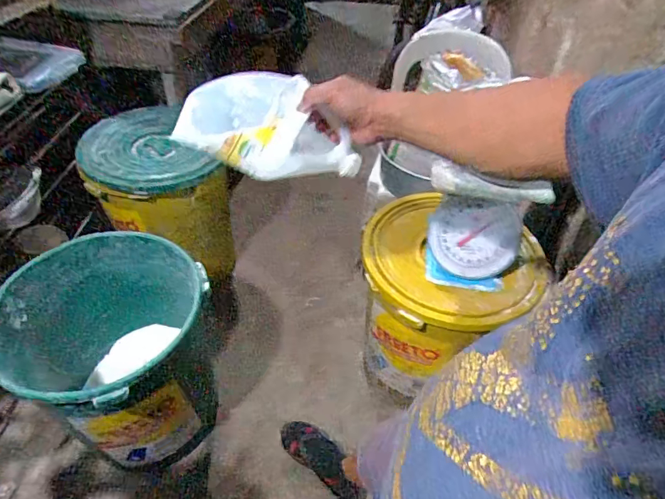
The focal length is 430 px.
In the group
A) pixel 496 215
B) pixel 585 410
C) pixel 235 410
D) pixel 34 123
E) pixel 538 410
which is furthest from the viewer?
pixel 235 410

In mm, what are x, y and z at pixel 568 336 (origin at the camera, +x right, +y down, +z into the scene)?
(132, 49, 241)

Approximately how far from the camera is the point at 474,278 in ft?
3.336

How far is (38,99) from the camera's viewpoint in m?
1.104

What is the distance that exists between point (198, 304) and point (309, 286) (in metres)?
0.730

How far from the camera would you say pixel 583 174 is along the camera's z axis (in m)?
0.387

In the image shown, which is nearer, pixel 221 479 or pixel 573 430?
pixel 573 430

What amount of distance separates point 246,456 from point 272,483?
108 mm

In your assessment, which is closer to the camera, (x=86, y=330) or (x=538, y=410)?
(x=538, y=410)

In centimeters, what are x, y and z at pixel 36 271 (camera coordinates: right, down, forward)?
(-70.0, 5.3, 102.0)

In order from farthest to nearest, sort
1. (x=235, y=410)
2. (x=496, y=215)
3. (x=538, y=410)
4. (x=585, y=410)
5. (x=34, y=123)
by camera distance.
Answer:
(x=235, y=410), (x=34, y=123), (x=496, y=215), (x=538, y=410), (x=585, y=410)

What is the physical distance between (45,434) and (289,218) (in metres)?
1.029

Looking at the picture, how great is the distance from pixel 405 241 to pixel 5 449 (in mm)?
1241

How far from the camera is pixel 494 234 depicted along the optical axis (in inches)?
39.03

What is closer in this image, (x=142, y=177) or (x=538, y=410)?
(x=538, y=410)

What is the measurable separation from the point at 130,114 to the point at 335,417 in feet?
3.836

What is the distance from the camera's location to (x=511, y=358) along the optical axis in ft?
0.963

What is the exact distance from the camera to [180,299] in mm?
1231

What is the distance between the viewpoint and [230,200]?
153.6 cm

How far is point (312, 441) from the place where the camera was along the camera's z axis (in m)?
1.215

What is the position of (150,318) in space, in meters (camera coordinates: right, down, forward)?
(-0.530, 0.200, 1.257)

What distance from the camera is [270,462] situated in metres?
1.260

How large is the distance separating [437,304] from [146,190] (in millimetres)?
860
